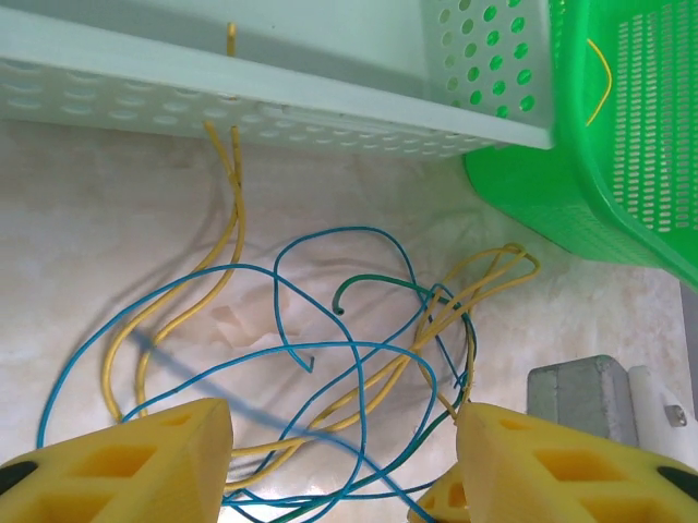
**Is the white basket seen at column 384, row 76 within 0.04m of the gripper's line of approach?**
no

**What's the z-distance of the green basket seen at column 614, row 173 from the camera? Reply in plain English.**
Estimated at 0.412m.

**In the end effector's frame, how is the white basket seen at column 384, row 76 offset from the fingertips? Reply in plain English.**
Move 0.024m right, 0.061m up and 0.219m forward.

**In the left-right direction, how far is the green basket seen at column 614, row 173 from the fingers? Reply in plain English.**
About 0.261m right, I think.

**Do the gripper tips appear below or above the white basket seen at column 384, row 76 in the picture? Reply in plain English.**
The gripper tips appear below the white basket seen at column 384, row 76 in the picture.

